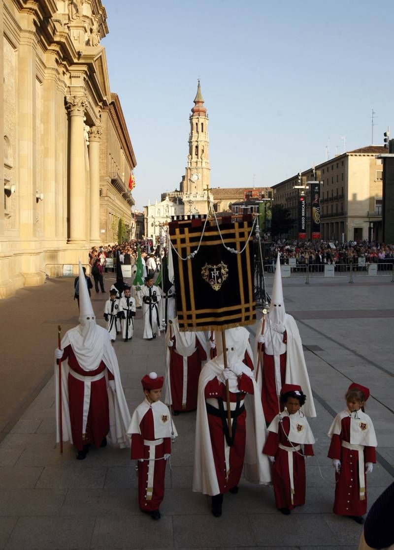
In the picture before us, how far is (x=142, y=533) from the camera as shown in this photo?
15.2 ft

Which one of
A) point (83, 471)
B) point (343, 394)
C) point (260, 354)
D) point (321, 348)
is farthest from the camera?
point (321, 348)

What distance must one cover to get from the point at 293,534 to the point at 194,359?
3732 millimetres

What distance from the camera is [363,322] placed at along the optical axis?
15906 mm

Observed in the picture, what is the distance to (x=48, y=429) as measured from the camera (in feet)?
23.0

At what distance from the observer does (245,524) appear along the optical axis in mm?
4781

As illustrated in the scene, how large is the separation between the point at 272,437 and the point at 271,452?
0.14m

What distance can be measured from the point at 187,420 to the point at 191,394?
17.4 inches

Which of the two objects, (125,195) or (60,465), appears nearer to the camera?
(60,465)

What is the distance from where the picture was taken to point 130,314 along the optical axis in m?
12.6

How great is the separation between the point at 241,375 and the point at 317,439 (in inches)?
85.4

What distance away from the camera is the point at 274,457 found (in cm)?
509

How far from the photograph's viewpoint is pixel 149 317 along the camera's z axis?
13.4 m

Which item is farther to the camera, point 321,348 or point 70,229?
point 70,229

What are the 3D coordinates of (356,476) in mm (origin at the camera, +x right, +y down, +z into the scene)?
(1444, 1832, 4852)

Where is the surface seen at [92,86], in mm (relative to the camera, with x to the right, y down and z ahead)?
(-7595, -13671, 38844)

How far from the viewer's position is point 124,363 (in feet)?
35.1

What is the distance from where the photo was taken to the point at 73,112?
33844 millimetres

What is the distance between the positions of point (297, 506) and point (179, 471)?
1.38 metres

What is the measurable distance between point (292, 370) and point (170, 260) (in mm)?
2574

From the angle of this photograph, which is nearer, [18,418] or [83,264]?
[18,418]

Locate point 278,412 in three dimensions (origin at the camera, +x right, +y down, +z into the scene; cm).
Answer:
(108, 184, 712)

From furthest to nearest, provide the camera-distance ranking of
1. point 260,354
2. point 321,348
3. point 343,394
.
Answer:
point 321,348
point 343,394
point 260,354
